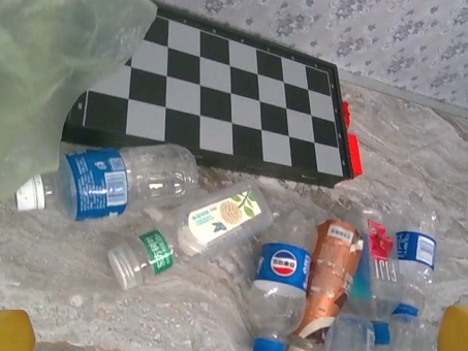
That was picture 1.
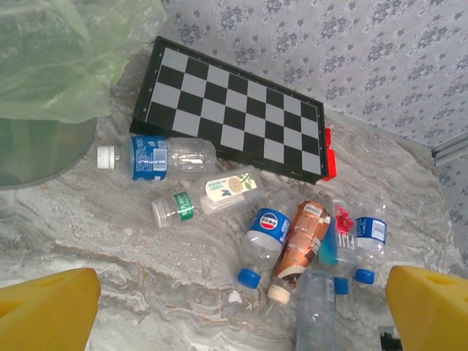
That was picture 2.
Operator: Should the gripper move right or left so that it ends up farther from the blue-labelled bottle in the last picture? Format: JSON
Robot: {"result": "right"}
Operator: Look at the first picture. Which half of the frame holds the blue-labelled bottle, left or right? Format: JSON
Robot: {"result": "left"}
